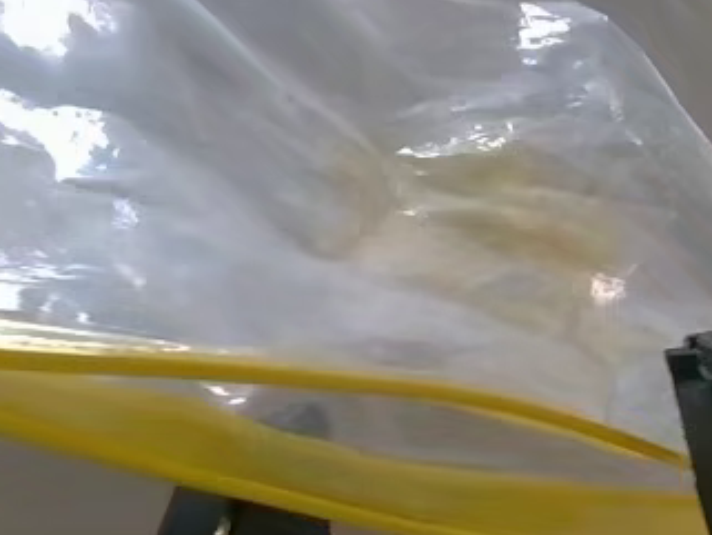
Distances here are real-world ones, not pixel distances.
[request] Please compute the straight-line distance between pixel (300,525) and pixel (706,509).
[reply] roughly 39 mm
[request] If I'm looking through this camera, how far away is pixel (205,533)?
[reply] Maybe 73 mm.
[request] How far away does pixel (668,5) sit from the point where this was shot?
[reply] It's about 443 mm away.
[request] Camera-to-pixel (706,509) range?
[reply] Roughly 79 mm.
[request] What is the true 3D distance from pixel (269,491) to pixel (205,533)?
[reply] 7 mm or so.
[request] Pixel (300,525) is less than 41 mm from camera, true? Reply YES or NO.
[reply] NO.
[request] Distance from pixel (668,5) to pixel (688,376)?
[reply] Somewhere around 406 mm.
